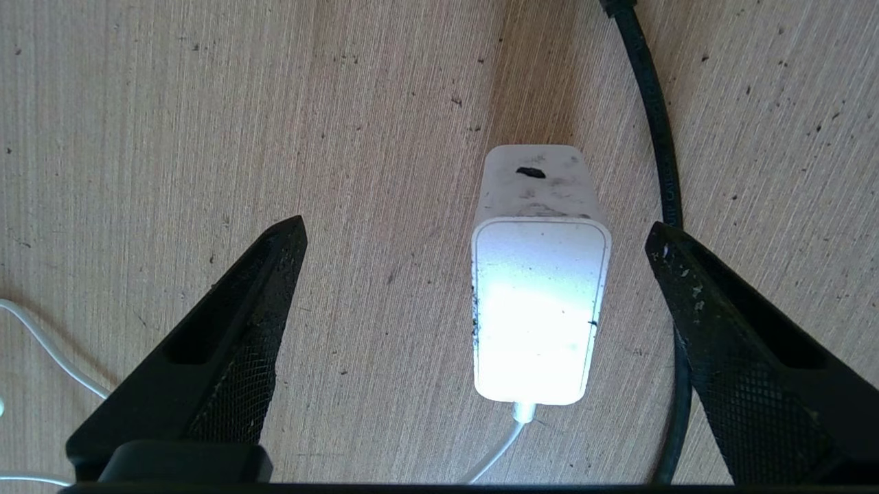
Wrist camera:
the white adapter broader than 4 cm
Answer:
No
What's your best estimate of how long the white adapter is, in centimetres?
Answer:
6.7
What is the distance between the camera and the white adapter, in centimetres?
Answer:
9.0
